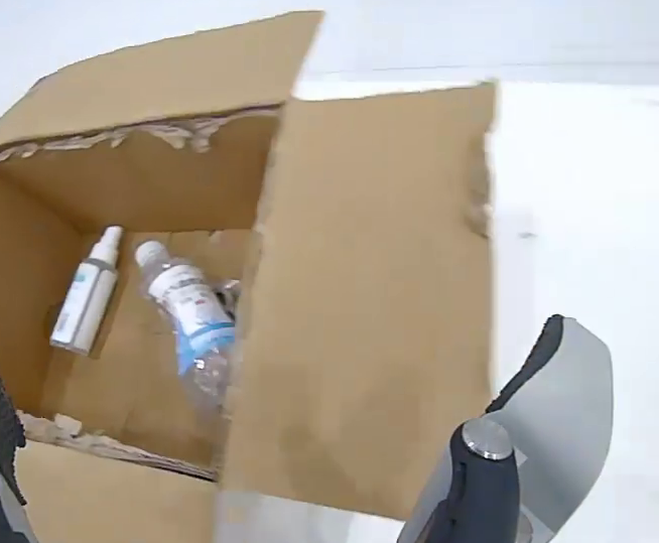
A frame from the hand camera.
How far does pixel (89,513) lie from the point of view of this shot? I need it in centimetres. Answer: About 24.5 cm from the camera.
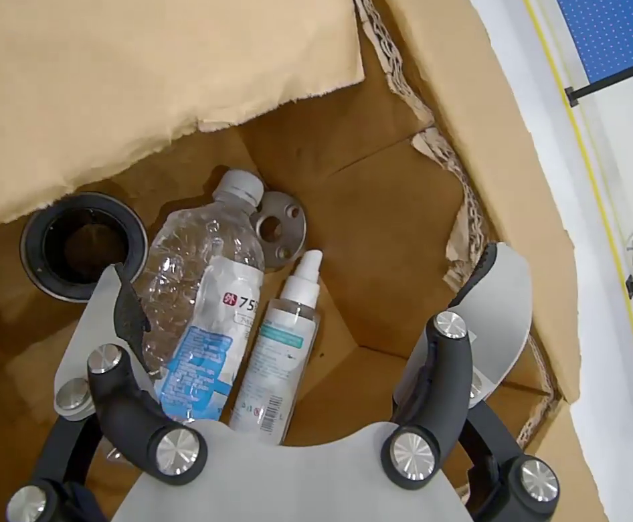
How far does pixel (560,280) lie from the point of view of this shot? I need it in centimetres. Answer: About 18.6 cm from the camera.
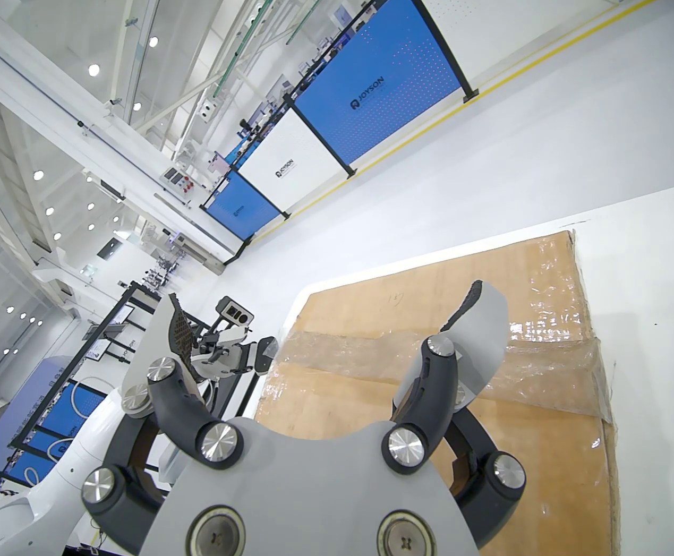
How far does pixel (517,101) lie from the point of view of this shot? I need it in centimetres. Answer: About 174.3 cm from the camera.
